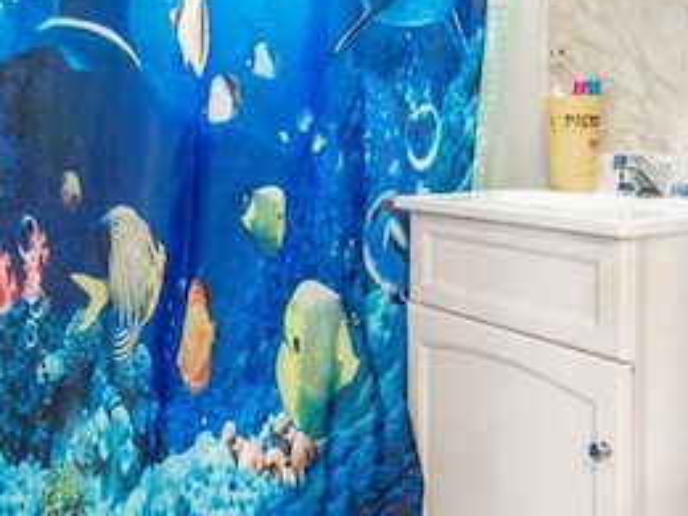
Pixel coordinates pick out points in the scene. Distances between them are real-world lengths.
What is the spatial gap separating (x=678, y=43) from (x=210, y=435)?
1.03 metres

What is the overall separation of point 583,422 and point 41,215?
2.58ft

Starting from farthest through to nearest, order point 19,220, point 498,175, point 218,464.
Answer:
1. point 498,175
2. point 218,464
3. point 19,220

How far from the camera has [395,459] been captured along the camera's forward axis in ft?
5.12

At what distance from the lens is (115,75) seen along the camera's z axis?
3.96 feet

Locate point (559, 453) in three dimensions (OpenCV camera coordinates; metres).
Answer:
(0.30, 0.27, 1.26)

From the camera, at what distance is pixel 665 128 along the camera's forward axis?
153 cm

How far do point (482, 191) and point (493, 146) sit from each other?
9cm

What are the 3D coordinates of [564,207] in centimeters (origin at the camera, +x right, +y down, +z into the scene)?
(33, -8, 133)

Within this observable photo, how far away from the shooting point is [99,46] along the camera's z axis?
1.19 metres

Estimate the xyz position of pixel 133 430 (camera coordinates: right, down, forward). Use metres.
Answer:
(-0.31, 0.24, 1.28)

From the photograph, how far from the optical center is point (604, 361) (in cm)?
117

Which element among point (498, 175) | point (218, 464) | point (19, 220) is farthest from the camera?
point (498, 175)

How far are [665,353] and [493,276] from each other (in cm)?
28

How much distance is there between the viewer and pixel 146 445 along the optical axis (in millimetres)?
1311

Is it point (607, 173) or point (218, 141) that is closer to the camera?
point (218, 141)

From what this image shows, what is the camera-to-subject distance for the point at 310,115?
1.41 metres

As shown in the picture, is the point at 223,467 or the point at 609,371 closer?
the point at 609,371

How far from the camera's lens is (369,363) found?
1.53 meters

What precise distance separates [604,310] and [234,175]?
58 cm

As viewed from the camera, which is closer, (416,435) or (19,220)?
(19,220)

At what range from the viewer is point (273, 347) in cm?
143

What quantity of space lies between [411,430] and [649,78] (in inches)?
29.8
